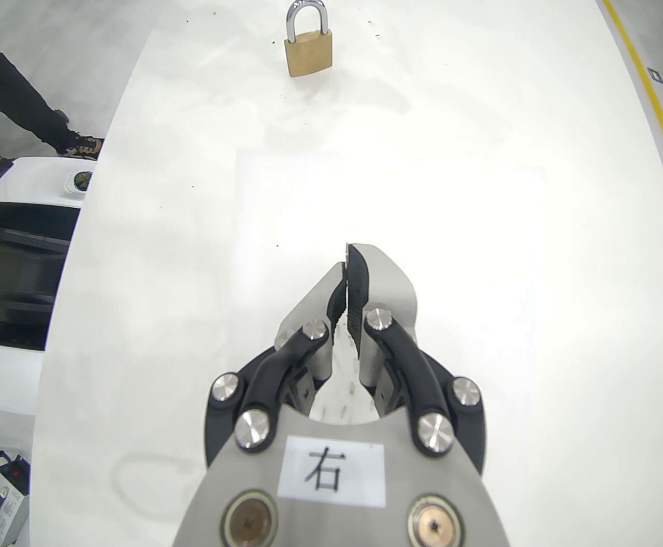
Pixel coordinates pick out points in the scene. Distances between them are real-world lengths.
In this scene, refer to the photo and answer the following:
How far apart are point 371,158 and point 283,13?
211 millimetres

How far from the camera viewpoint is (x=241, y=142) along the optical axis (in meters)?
0.214

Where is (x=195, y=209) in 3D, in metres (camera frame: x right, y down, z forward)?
(-0.114, -0.044, 0.199)

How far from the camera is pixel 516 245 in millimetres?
196

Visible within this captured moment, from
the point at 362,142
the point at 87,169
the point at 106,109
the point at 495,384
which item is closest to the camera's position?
the point at 495,384

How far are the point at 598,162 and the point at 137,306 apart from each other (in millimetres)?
425

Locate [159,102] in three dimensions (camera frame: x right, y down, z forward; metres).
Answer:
(-0.169, -0.155, 0.224)

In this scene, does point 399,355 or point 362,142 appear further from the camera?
point 362,142

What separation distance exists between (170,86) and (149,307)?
21.5 centimetres

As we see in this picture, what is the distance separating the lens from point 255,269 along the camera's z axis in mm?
187

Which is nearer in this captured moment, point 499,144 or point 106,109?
point 499,144

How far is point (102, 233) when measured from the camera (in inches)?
7.63

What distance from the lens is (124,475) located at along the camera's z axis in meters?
0.153

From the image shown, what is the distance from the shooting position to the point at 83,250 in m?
0.190

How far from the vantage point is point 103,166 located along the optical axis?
0.683 feet

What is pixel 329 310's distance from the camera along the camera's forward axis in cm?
9.6

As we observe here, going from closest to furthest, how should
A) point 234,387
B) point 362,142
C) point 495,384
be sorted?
point 234,387 < point 495,384 < point 362,142

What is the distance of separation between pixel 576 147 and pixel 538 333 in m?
0.186

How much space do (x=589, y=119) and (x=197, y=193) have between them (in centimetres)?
38.7

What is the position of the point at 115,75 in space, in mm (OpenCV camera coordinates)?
(-1049, -899, 1056)

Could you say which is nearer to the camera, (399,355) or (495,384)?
(399,355)

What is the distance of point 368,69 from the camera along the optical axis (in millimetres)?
236

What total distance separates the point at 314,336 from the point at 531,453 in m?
0.198
